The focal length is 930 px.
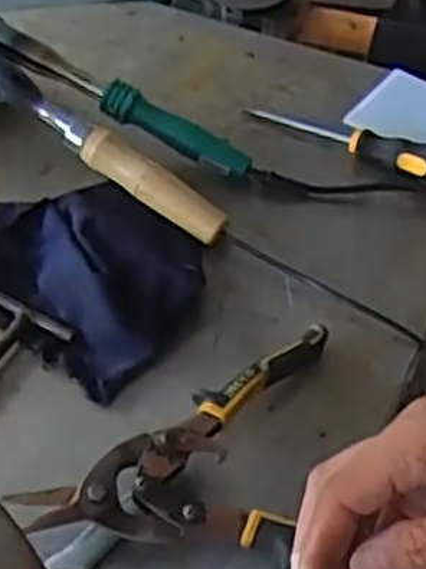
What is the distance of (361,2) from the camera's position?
3.812ft

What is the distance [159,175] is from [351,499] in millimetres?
376

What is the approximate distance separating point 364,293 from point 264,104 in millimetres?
216

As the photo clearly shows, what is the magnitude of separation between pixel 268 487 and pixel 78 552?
0.13 m

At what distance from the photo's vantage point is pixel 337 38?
3.428 ft

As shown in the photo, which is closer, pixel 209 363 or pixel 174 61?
pixel 209 363

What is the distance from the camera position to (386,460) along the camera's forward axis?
13.91 inches

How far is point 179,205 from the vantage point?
0.69 meters

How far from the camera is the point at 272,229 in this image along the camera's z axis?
0.71 metres

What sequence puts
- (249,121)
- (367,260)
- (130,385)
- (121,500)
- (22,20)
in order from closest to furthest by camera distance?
(121,500), (130,385), (367,260), (249,121), (22,20)

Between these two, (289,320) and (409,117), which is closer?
(289,320)

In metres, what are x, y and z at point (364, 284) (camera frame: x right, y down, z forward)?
(0.108, 0.000, 0.668)

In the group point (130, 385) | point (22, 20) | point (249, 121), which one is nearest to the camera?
point (130, 385)

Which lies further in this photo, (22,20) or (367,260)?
(22,20)

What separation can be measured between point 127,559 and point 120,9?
54.0cm

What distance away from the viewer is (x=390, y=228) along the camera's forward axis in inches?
28.04

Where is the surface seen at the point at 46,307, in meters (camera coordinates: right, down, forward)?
(-0.117, 0.016, 0.649)

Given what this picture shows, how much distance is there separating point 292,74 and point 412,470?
52.6 cm

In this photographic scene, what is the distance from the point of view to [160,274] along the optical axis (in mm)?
650

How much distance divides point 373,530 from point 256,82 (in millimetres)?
524

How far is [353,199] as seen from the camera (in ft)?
2.37

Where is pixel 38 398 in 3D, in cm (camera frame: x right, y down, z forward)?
(-11.8, 7.7, 61.8)

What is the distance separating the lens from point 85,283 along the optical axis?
0.63m
